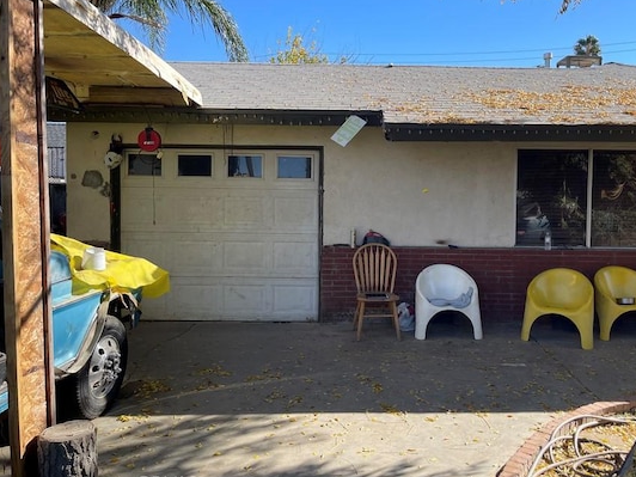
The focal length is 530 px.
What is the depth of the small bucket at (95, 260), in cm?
430.5
